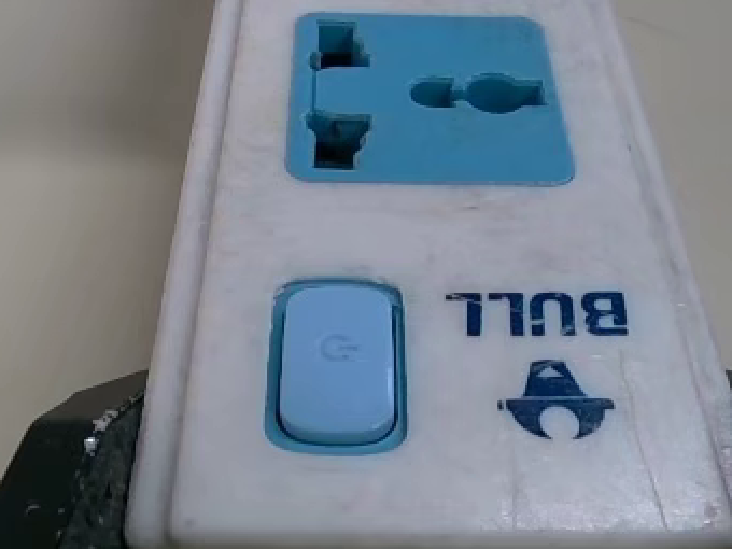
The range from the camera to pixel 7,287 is 5.0 inches.
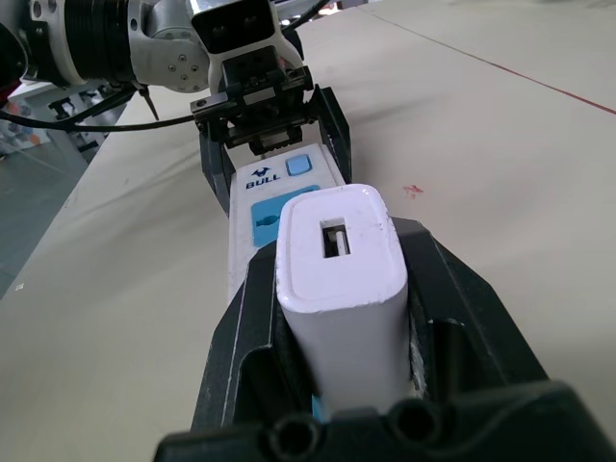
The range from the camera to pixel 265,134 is 8.7 inches.
